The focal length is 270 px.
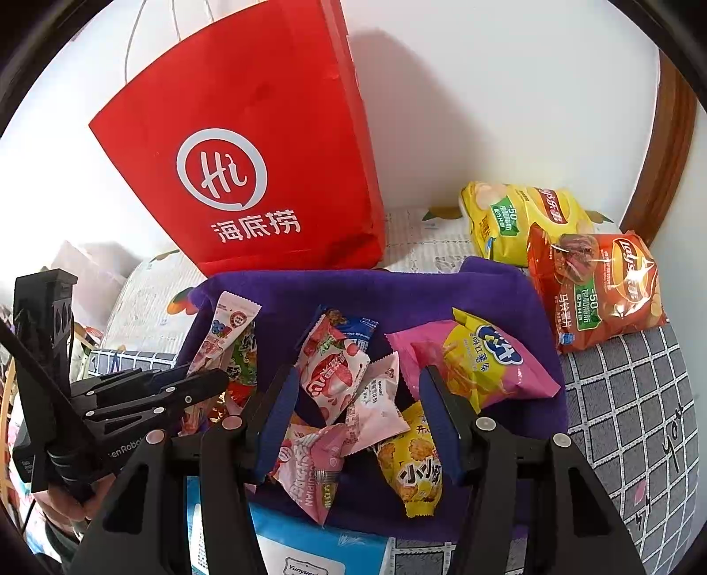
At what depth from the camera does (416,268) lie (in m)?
0.288

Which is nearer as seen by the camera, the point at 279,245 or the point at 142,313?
the point at 279,245

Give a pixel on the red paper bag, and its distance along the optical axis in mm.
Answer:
[264,176], 185 mm

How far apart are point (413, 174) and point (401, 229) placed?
73 mm

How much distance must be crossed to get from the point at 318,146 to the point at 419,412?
196 millimetres

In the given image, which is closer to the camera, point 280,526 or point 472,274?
point 280,526

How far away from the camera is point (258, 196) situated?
0.202 m

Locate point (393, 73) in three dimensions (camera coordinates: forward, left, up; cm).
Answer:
(20.7, -3.5, 23.4)

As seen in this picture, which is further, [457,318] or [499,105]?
[499,105]

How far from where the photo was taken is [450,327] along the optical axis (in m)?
0.182

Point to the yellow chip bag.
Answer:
(517, 220)

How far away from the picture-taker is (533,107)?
0.686 feet

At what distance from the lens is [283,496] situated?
0.505 feet

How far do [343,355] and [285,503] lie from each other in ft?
0.401

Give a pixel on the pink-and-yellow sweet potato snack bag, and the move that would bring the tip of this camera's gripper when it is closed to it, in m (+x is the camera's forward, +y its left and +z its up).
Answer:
[477,362], offset (0.023, -0.072, -0.001)

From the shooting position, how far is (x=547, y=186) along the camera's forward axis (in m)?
0.294

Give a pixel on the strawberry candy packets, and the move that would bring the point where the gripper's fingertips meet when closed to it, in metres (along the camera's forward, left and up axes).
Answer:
(335, 376), offset (0.074, 0.019, -0.021)

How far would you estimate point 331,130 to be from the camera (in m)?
0.158

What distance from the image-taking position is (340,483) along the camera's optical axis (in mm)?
175

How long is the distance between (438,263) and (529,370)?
0.540 ft

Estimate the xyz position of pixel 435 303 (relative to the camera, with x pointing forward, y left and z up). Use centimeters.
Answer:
(23.3, -6.7, -0.2)

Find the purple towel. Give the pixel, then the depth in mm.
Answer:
(397, 291), 239 mm
